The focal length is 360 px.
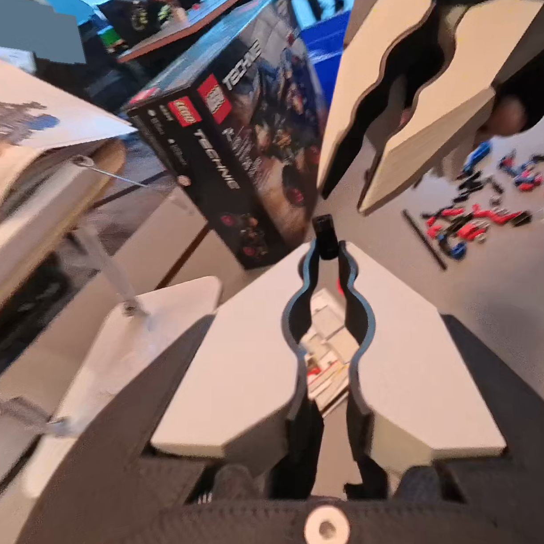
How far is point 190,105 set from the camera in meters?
0.292

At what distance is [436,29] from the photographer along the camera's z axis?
14.8 cm

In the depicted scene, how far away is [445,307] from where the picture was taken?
0.267 meters

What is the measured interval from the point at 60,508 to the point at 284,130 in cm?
38.9

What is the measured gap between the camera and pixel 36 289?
1319 millimetres

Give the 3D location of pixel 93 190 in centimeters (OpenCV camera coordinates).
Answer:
(-14.6, -6.9, 33.6)

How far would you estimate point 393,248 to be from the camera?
0.336 metres

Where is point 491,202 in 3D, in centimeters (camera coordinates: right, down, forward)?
(21.0, -6.6, 30.9)

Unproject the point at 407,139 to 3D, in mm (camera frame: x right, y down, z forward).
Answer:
(52, -50, 128)

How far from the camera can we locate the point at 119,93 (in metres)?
3.707

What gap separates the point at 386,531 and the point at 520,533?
0.020 meters

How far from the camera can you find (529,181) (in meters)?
0.297

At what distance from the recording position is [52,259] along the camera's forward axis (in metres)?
1.356

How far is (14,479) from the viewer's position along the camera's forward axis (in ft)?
1.259

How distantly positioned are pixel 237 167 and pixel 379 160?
0.688ft
